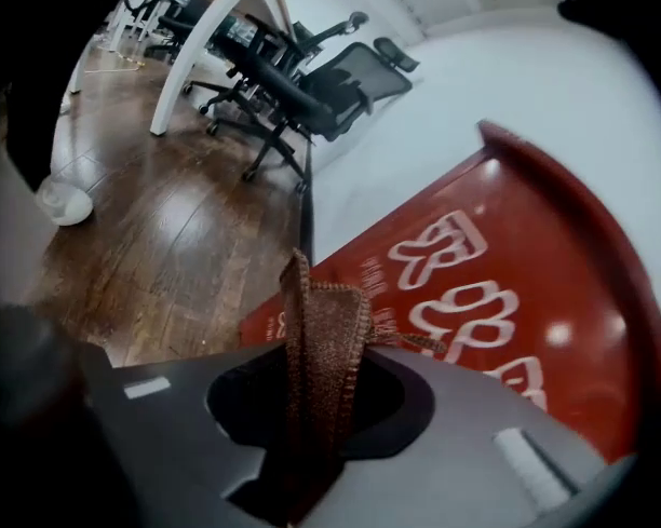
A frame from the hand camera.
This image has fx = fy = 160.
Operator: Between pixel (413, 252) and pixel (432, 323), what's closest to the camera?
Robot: In this photo, of pixel (413, 252) and pixel (432, 323), the one closer to the camera is pixel (432, 323).
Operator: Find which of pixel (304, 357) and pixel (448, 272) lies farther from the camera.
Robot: Of pixel (304, 357) and pixel (448, 272), the one farther from the camera is pixel (448, 272).
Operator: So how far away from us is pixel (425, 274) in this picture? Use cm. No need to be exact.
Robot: From where the picture was taken, pixel (425, 274) is about 12cm away.
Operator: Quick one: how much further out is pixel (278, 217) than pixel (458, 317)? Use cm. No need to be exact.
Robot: With pixel (458, 317) set to zero depth, pixel (278, 217) sits at 57cm.
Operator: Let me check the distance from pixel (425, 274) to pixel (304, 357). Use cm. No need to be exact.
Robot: The distance from pixel (425, 274) to pixel (304, 357) is 11cm.
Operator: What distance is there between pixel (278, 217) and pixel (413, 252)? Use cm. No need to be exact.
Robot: distance from pixel (278, 217) to pixel (413, 252) is roughly 63cm
